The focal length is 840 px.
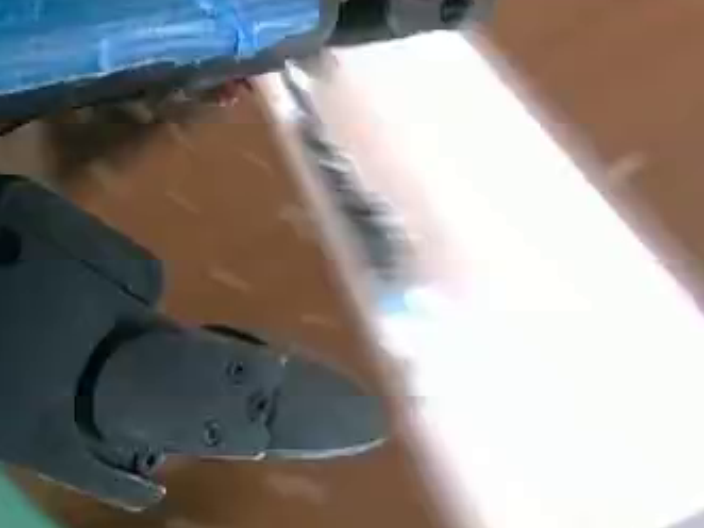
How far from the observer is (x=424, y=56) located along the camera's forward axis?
116.13 inches

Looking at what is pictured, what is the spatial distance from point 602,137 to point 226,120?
1.24 meters

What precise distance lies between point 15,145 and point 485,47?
1659 mm

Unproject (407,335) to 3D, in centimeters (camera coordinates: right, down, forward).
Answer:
(15.0, 19.1, 231.4)

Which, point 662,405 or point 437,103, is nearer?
point 662,405

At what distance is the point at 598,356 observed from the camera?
2.12 metres

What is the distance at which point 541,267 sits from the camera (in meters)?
2.32

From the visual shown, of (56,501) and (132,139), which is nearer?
(56,501)

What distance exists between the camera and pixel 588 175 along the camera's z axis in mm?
2021

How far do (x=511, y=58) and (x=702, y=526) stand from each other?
5.194ft

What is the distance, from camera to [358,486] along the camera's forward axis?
1875mm

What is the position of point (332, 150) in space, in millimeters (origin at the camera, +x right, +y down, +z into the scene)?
(-67, -395, 2860)

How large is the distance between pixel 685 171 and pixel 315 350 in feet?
3.22

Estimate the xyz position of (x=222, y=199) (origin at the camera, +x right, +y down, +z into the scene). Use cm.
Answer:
(-39.4, -19.9, 252.2)

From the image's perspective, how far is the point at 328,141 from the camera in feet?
9.49

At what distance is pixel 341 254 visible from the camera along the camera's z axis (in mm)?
2310

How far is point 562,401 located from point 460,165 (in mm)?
870

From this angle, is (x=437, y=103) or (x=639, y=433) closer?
(x=639, y=433)

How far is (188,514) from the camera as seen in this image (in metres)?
1.98

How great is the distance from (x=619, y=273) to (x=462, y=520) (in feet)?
2.52

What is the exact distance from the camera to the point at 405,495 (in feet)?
6.00
